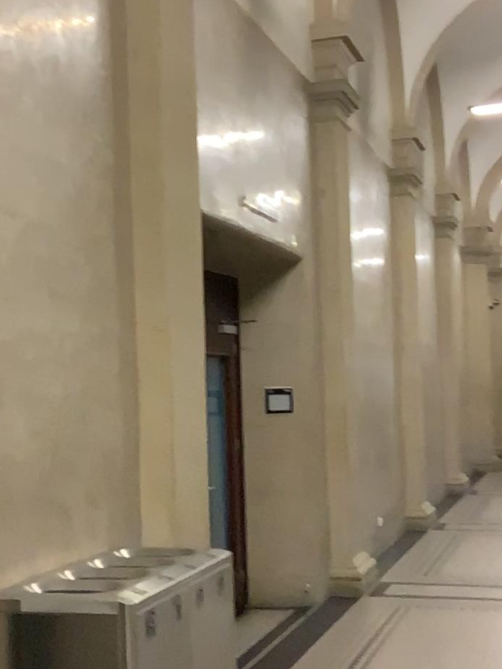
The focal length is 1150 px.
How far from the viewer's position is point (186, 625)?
440cm

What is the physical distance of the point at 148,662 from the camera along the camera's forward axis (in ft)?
12.9

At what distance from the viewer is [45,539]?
14.9 ft

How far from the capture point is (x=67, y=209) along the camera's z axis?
4.85m
